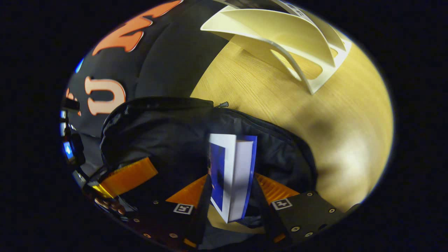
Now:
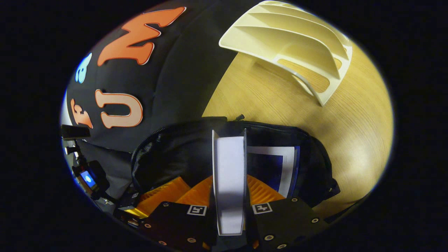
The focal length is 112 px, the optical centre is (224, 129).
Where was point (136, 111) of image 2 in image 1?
[119, 96]
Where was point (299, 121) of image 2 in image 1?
[282, 110]
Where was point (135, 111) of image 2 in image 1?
[118, 97]
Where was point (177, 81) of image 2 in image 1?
[162, 67]
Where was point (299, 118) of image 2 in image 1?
[283, 106]
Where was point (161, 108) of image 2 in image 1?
[143, 95]
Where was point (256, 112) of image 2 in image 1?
[236, 98]
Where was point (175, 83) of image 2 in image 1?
[159, 69]
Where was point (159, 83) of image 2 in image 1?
[143, 69]
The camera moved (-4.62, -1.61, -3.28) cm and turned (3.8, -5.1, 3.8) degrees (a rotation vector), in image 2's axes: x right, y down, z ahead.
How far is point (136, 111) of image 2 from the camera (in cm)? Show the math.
In image 1: (119, 96)
Lens distortion: too large to triangulate
Depth by eye ≈ 44.7 cm
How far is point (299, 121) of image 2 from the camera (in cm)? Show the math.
In image 1: (282, 110)
Lens distortion: too large to triangulate
Depth by eye ≈ 21.6 cm
